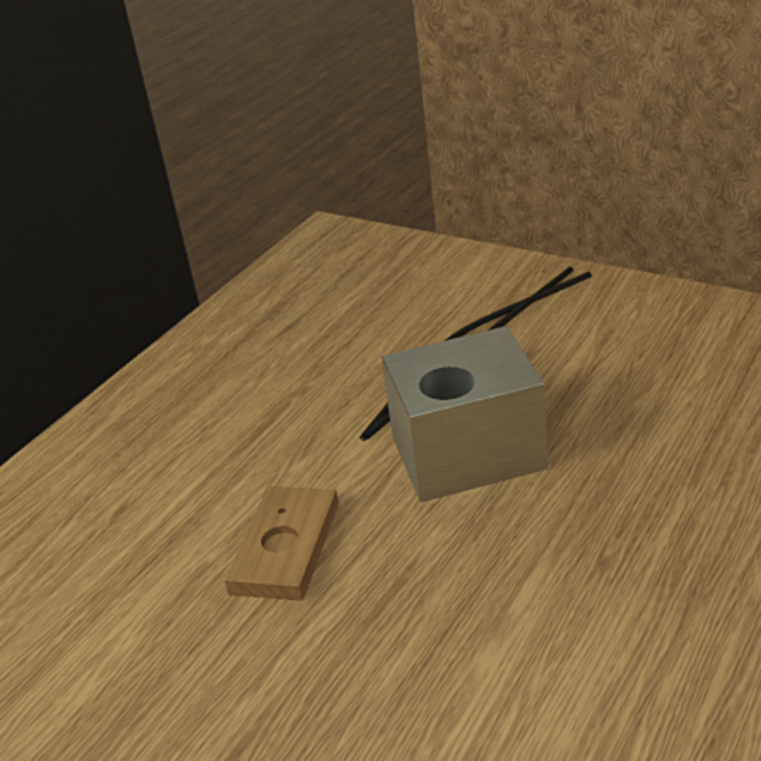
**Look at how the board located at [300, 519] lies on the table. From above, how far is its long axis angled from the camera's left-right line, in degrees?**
77°

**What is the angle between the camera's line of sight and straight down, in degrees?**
55°

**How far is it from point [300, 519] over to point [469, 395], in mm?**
135 mm

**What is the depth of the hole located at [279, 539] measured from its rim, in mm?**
6 mm

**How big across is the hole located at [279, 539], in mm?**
24 mm

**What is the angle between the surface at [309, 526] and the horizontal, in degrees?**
0°

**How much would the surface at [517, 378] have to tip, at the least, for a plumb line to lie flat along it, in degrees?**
90°

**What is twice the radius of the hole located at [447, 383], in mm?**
37 mm

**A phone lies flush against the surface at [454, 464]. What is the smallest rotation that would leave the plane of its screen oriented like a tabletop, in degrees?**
90°

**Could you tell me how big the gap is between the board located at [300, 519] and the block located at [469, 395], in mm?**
51 mm

